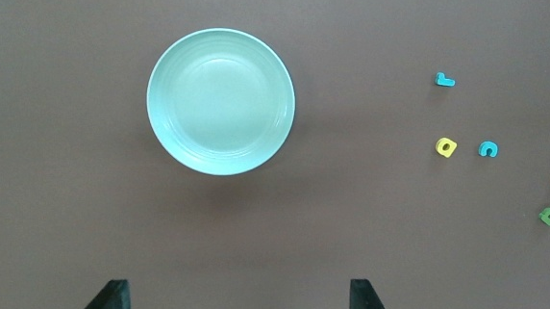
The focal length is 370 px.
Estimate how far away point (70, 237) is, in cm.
57.2
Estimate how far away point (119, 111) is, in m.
0.525
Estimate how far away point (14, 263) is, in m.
0.582
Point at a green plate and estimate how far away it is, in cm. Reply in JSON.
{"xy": [221, 99], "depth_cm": 52.0}
